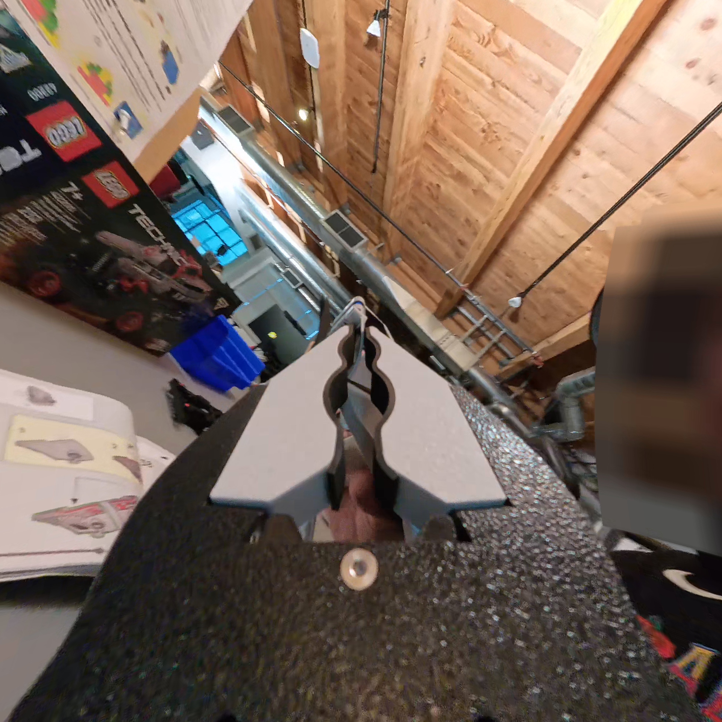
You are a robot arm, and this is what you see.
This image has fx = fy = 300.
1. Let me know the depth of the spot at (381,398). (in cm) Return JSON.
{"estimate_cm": 10.4}
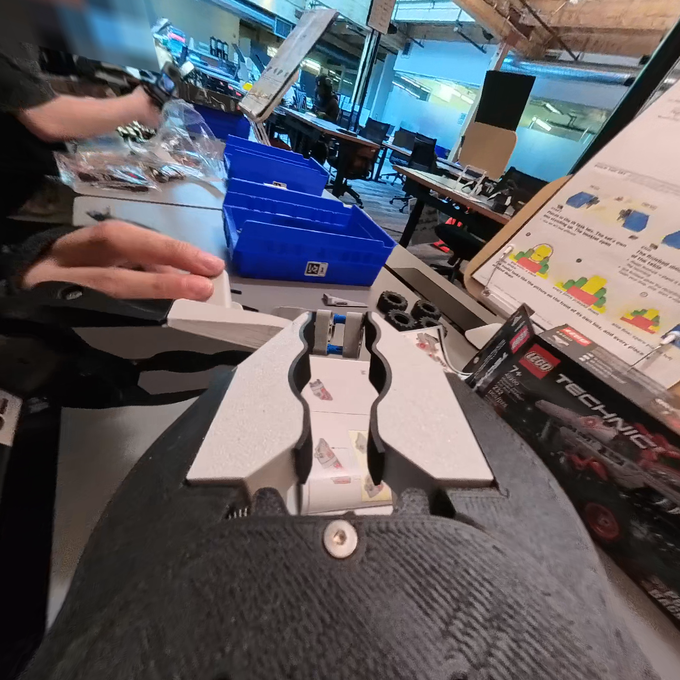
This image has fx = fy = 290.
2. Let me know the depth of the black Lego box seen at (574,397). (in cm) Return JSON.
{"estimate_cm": 29.4}
